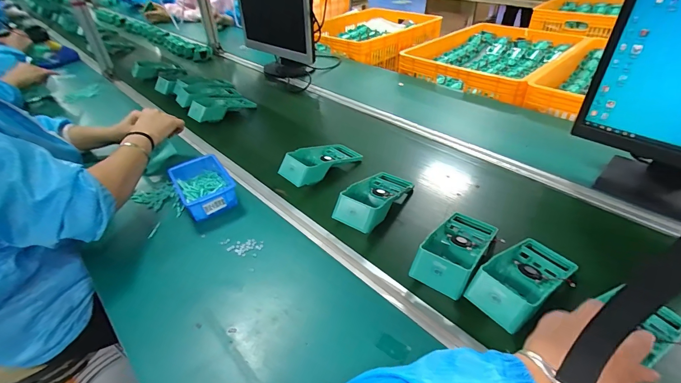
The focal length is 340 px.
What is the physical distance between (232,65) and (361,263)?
1443mm

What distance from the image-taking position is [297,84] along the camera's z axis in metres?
1.191

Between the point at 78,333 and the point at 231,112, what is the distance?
0.662m

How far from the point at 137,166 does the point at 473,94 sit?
965 millimetres

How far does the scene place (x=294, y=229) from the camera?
2.002 feet

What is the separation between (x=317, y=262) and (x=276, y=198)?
0.651 ft

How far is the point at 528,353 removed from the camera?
350mm

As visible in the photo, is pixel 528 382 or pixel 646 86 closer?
pixel 528 382

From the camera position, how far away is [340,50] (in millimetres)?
1442

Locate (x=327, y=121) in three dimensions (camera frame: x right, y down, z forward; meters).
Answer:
(-0.047, -0.247, 1.188)

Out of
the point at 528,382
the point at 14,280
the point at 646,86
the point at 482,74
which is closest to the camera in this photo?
the point at 528,382

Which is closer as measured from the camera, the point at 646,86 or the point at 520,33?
the point at 646,86

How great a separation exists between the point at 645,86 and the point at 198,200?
33.20 inches

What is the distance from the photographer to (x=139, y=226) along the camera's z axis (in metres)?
0.613

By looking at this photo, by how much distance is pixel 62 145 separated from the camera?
689 millimetres

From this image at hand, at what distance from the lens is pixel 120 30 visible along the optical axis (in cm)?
203.4

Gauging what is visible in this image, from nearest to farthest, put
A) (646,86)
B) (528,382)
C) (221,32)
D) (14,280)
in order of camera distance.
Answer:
1. (528,382)
2. (14,280)
3. (646,86)
4. (221,32)

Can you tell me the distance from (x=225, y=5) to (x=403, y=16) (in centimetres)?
103.2

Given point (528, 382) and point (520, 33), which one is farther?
point (520, 33)

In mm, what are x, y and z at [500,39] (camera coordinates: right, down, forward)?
(713, -679, 1495)

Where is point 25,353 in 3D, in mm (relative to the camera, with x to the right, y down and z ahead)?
(-580, 298, 618)

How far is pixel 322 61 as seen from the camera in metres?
1.349

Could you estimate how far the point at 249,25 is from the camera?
1.268 metres
